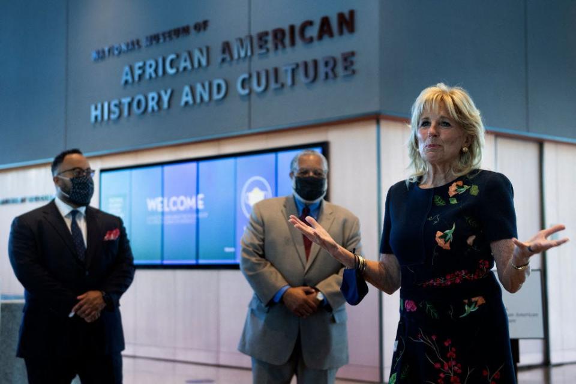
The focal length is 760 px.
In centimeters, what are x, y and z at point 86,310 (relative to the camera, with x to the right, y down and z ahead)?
(-105, 62, 394)

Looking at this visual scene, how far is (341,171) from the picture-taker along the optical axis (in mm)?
7496

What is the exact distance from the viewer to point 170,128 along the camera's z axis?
8914 mm

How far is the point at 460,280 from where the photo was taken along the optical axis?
7.18 feet

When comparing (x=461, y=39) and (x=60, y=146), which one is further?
(x=60, y=146)

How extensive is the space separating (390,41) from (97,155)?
464 centimetres

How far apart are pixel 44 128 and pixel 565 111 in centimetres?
674

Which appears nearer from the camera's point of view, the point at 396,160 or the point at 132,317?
the point at 396,160

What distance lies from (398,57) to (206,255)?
3.27 meters

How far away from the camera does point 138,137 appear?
930 centimetres

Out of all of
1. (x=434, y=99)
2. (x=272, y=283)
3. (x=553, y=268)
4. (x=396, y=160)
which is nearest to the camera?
(x=434, y=99)

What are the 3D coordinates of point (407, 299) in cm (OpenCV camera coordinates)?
(36, 33, 229)

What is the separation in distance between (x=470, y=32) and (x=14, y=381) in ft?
17.6

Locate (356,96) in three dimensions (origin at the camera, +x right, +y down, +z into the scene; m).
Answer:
(0.64, -0.90, 7.09)

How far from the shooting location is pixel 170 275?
916 centimetres

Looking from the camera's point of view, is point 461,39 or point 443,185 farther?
point 461,39

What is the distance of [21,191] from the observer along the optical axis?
11.3 meters

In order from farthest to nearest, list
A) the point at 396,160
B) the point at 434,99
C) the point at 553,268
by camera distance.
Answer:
the point at 553,268 → the point at 396,160 → the point at 434,99

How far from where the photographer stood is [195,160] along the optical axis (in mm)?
8891

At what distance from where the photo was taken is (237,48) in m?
8.23

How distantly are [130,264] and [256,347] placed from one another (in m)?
0.89

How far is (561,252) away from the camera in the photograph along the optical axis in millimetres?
8828

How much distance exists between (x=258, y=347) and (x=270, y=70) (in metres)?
4.32
